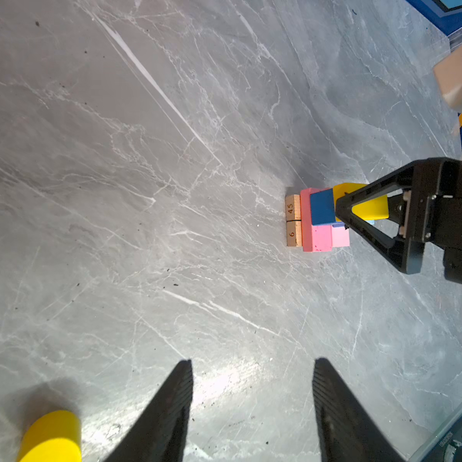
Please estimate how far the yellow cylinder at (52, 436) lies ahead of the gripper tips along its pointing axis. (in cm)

1.7

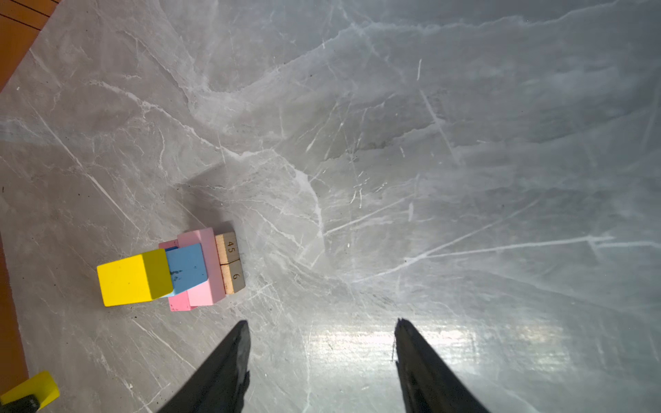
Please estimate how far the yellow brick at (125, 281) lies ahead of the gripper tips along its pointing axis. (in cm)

5.9

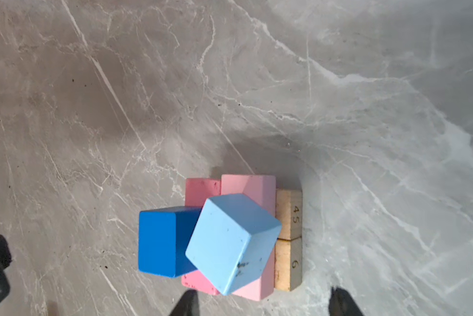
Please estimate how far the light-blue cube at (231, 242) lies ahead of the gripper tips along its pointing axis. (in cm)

4.5

